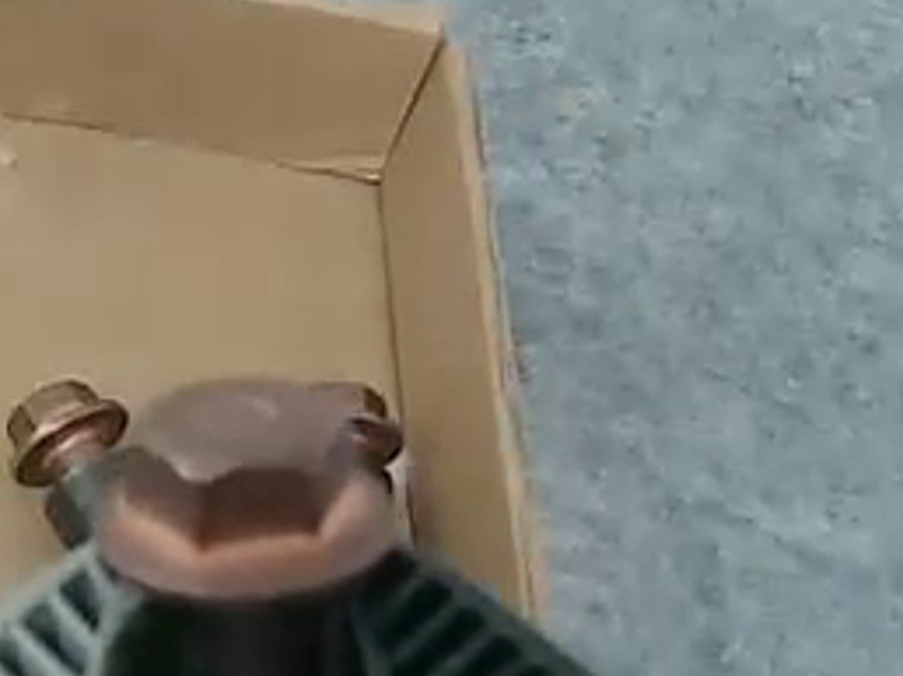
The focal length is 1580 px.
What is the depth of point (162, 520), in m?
0.115
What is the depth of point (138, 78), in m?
0.298
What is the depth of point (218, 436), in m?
0.116
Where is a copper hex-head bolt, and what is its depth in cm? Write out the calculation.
Pixel: (68, 422)
Opposite edges: (12, 457), (103, 398)
Span in pixels = sqrt((103 - 12)**2 + (457 - 398)**2) = 108 px
Real span ~ 1.7 cm
Distance = focal length * real span / span in pixels = 1580 * 1.7 / 108 = 24.9 cm
